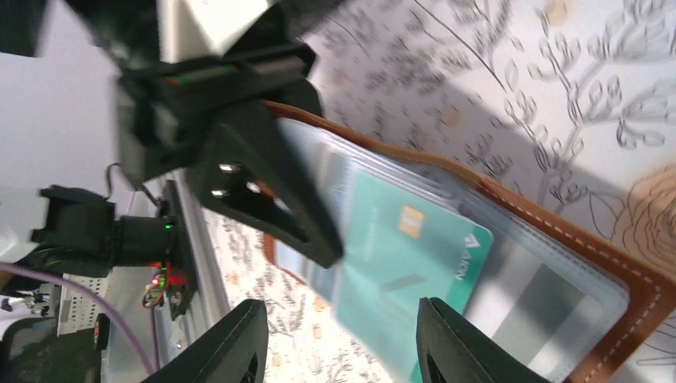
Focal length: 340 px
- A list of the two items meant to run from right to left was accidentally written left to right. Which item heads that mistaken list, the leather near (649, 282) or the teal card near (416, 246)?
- the teal card
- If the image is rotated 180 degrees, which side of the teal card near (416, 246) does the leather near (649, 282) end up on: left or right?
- left
